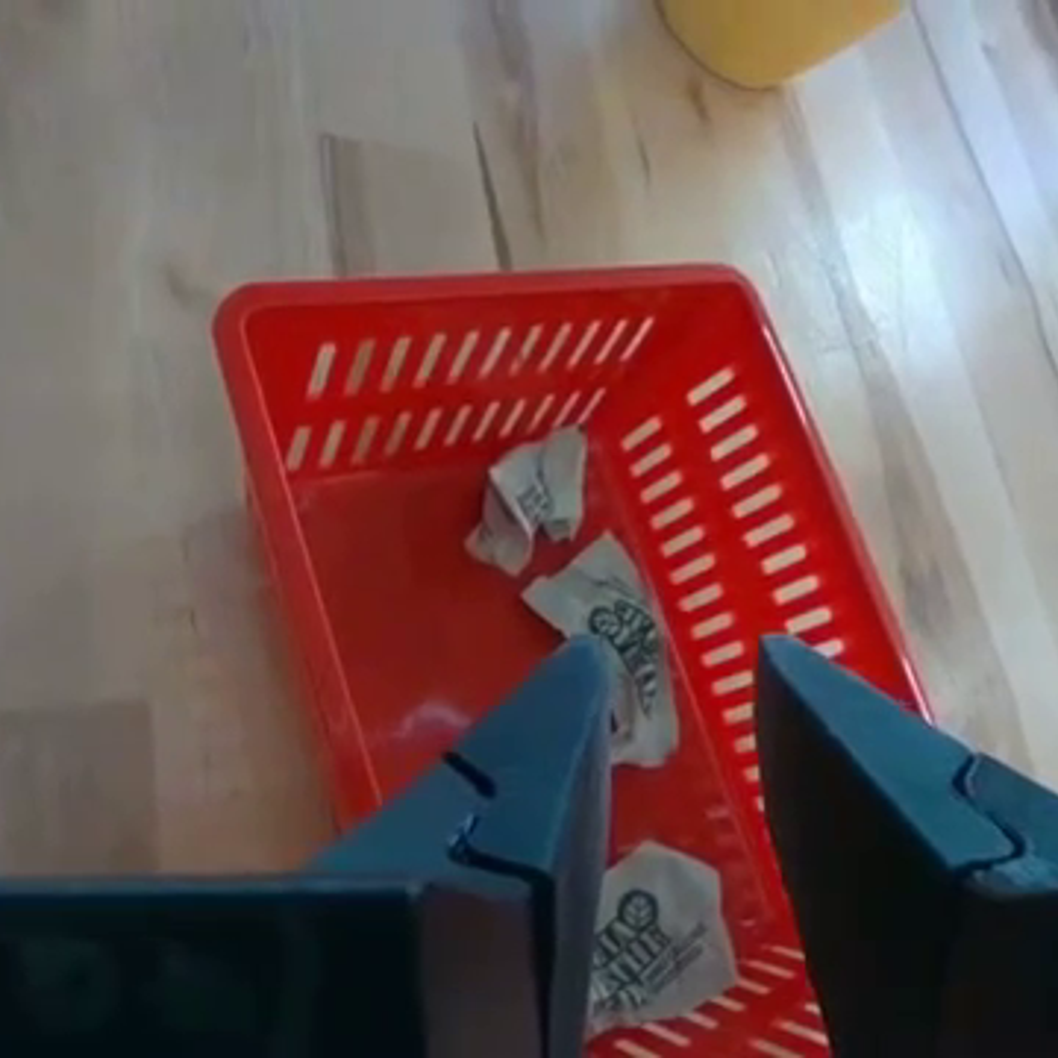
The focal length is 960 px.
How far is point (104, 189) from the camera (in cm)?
20.2
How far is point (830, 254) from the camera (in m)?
0.317
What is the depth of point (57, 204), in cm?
19.6
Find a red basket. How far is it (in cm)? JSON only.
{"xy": [398, 377], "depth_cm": 17.8}
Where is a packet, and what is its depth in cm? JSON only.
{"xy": [589, 601], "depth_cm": 21.4}
